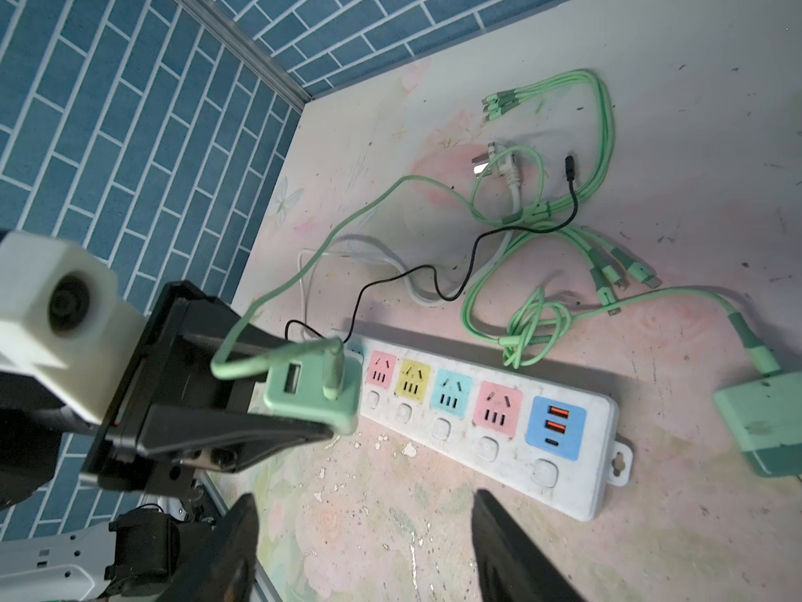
how far ahead along the gripper direction is the green plug located at column 312, row 395 -> 0.049 meters
Estimate the left/right move needed to align the gripper with the power strip located at column 595, row 412. -> Right 0.162 meters
How far does the TCP still need to travel forward to reach the level of the power strip located at column 595, row 412? -> 0.114 meters
Do I correct left or right to get aligned with the green plug located at column 312, row 395? -> Left
